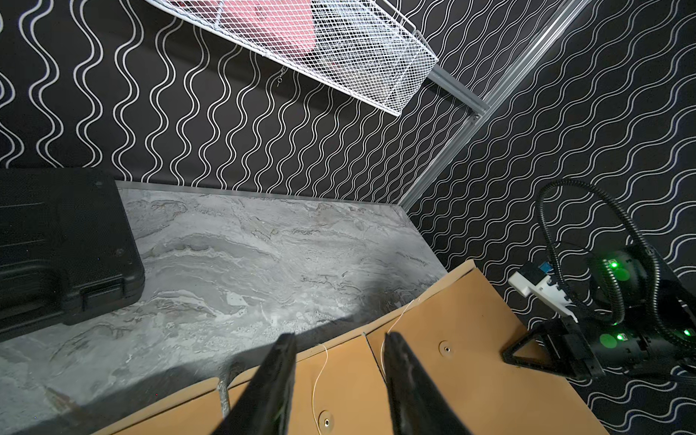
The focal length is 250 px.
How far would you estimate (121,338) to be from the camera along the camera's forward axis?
29.2cm

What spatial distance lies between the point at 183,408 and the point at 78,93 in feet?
1.355

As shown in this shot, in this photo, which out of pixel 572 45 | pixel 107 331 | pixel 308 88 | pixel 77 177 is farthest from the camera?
pixel 572 45

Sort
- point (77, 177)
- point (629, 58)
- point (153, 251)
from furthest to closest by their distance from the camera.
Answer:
1. point (629, 58)
2. point (153, 251)
3. point (77, 177)

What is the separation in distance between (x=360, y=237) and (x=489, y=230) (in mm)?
413

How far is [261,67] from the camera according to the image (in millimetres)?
414

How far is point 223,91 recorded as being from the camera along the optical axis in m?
0.414

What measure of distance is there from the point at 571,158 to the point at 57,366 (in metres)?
0.980

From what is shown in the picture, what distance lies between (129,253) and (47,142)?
0.244 metres

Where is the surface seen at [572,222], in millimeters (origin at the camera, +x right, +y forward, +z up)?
(554, 630, -11)

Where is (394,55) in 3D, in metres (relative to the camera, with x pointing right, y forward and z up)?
(0.070, 0.372, 0.231)

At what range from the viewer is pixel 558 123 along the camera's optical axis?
2.159 feet

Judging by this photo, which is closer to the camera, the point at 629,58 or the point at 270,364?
the point at 270,364

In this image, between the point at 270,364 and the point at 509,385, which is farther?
the point at 509,385

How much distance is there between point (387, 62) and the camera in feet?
1.215

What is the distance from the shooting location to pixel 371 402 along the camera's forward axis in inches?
16.02

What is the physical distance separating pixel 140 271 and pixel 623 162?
917 millimetres

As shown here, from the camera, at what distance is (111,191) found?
32.4cm

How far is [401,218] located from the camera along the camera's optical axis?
88.3 cm

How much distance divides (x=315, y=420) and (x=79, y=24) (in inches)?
22.13

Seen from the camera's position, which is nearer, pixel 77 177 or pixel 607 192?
pixel 77 177

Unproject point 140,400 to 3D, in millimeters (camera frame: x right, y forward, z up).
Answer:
(-223, 272, -184)

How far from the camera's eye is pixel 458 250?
853 mm
